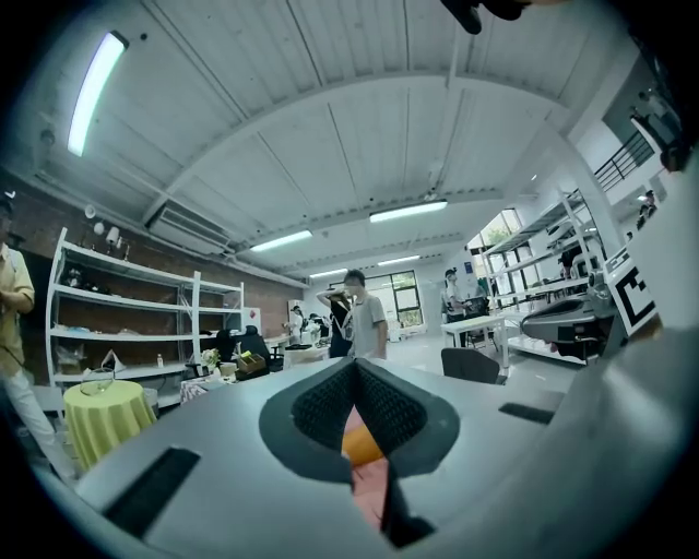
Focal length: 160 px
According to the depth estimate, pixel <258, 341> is 2.45 meters from the camera.
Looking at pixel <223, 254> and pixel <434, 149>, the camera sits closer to pixel <434, 149>.
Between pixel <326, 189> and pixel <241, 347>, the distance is 2.65 meters.
